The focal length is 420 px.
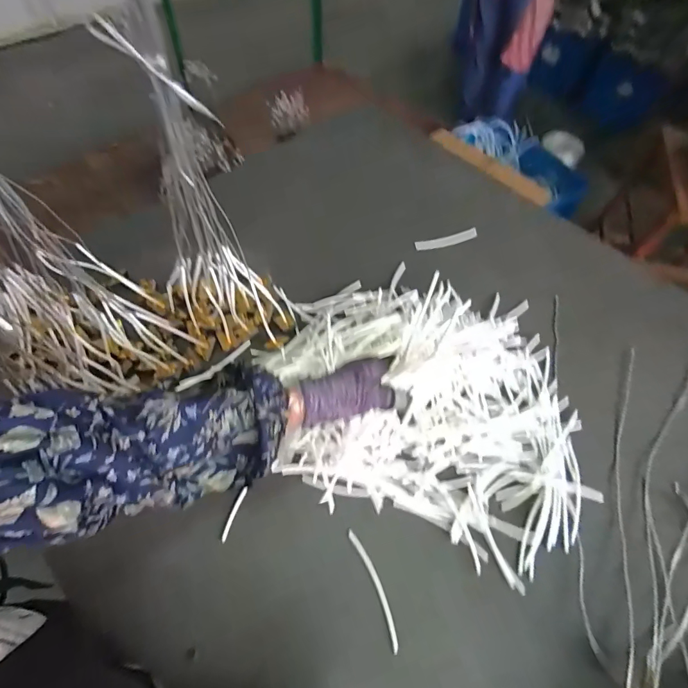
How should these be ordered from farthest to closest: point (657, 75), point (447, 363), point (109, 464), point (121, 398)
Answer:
point (657, 75), point (447, 363), point (121, 398), point (109, 464)

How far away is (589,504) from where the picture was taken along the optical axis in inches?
21.49

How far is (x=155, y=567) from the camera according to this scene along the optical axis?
492 millimetres

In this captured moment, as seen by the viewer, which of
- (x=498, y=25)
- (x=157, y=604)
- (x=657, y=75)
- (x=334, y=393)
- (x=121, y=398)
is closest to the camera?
(x=121, y=398)

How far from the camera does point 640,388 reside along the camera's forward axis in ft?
2.075

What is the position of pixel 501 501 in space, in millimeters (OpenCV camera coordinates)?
(203, 203, 541)

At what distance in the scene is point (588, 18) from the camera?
6.789ft

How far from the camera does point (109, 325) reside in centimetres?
52.4

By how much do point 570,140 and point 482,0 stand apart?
772mm

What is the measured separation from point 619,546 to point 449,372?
0.955 feet

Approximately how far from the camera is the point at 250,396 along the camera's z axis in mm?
397

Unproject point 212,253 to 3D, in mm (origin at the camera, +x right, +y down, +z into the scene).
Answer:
(-173, -118, 550)

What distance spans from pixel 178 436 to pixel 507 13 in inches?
78.24

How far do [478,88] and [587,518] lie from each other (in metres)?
1.916

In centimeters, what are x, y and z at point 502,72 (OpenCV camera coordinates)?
(65.9, -113.0, 175.0)

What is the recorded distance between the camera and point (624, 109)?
206.8 centimetres

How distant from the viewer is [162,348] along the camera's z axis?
0.607 m

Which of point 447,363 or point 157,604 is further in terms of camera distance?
point 447,363

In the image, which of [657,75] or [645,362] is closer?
[645,362]

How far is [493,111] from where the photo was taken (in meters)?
1.862

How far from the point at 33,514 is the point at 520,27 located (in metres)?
2.048

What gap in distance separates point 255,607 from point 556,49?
2831mm

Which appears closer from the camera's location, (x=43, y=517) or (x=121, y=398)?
(x=43, y=517)
